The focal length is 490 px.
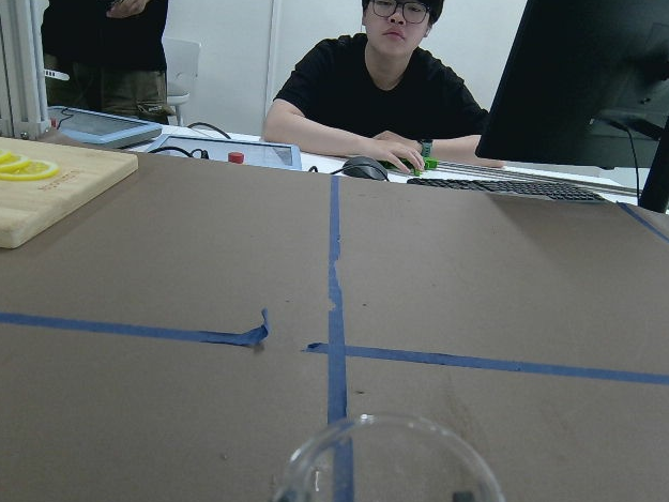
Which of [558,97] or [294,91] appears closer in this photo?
[558,97]

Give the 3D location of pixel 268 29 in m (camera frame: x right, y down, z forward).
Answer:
(-0.312, -1.044, 2.329)

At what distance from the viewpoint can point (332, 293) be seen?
0.368 meters

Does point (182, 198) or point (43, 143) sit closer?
point (182, 198)

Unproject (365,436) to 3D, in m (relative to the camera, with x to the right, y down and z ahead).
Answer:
(0.015, 0.090, 0.240)

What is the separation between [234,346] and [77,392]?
8.5cm

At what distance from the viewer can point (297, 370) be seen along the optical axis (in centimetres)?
28.0

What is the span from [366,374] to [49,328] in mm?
186

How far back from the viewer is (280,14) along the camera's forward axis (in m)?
2.304

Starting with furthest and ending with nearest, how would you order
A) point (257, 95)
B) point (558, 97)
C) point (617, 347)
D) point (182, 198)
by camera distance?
point (257, 95), point (558, 97), point (182, 198), point (617, 347)

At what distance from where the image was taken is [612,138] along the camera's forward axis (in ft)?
2.541

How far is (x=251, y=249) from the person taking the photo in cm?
41.8

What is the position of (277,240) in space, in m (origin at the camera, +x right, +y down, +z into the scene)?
(-0.051, -0.010, 0.444)

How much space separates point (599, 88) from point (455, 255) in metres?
0.445

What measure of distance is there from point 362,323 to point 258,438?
122mm

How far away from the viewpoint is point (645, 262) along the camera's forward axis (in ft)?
1.673

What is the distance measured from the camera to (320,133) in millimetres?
1184

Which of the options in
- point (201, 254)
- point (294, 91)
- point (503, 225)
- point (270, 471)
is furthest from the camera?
point (294, 91)

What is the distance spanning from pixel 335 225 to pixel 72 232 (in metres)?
0.234

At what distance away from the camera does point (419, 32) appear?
1116 millimetres

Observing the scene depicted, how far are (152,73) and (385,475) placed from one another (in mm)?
1637

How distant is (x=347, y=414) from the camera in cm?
25.3

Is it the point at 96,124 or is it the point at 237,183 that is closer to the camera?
the point at 237,183
